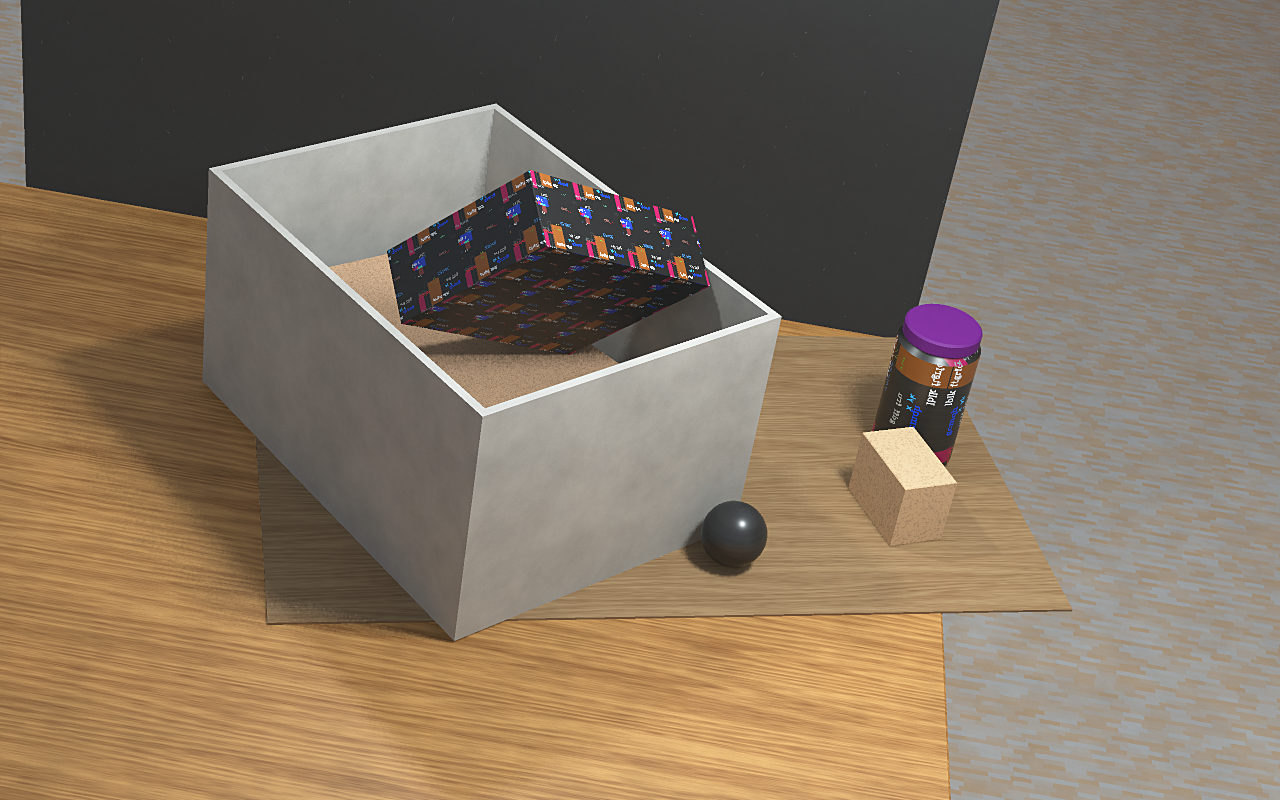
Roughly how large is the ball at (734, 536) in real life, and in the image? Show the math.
True size ≈ 5.5 cm
Edge pixels: (734, 501), (734, 567)
Apparent size = 567 - 501 = 66 px
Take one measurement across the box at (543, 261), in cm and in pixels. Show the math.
True size ≈ 24.8 cm
Edge pixels: (411, 237), (700, 290)
Apparent size = √((700 - 411)² + (290 - 237)²) = 294 px
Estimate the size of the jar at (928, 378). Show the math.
True size ≈ 11.5 cm
Edge pixels: (914, 427), (950, 306)
Apparent size = √((950 - 914)² + (427 - 306)²) = 126 px
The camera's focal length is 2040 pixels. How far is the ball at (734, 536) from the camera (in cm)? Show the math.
Depth = focal length · true size / apparent size = 2040 · 5.5 / 66 = 170.0 cm
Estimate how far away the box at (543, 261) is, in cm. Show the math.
Depth = focal length · true size / apparent size = 2040 · 24.8 / 294 = 172.1 cm
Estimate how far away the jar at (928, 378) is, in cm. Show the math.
Depth = focal length · true size / apparent size = 2040 · 11.5 / 126 = 186.2 cm
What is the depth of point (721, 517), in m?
1.708
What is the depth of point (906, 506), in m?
1.770
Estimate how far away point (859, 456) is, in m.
1.829
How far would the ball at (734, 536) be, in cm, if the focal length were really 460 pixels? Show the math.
Depth = focal length · true size / apparent size = 460 · 5.5 / 66 = 38.3 cm
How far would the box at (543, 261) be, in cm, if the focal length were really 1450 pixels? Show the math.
Depth = focal length · true size / apparent size = 1450 · 24.8 / 294 = 122.3 cm
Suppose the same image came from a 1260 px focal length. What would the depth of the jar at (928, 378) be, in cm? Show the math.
Depth = focal length · true size / apparent size = 1260 · 11.5 / 126 = 115.0 cm
